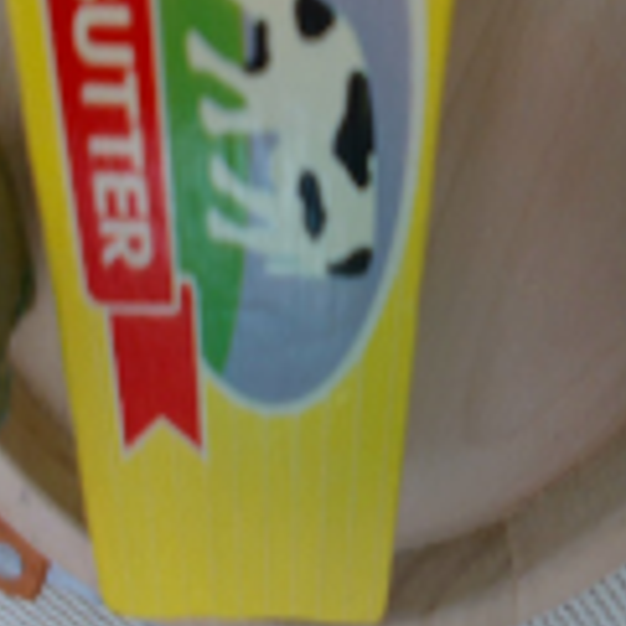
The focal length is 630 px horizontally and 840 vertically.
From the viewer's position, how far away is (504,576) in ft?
0.301

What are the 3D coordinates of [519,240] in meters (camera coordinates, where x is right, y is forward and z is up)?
(0.026, 0.081, 0.007)

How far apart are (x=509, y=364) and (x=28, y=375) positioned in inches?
2.57

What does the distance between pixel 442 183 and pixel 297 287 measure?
2.9cm

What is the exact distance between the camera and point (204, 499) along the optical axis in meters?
0.066

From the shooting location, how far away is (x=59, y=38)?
0.163 ft

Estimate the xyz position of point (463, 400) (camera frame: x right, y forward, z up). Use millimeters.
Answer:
(21, 89, -9)

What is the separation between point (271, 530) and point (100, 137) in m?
0.035

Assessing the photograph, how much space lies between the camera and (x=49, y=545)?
0.276 ft

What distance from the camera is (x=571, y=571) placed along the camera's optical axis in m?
0.090

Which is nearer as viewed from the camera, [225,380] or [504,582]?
[225,380]

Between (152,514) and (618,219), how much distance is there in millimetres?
63

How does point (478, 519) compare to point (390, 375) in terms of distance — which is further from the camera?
point (478, 519)

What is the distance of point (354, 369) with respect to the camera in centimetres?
6.1

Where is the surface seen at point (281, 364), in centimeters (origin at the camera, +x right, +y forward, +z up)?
(-0.3, 6.1, -0.4)

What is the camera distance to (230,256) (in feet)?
0.185

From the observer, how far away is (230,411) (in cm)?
6.2

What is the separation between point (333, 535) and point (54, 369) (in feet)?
0.139

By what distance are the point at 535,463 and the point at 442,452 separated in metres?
0.013

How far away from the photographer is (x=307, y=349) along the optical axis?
0.197 ft
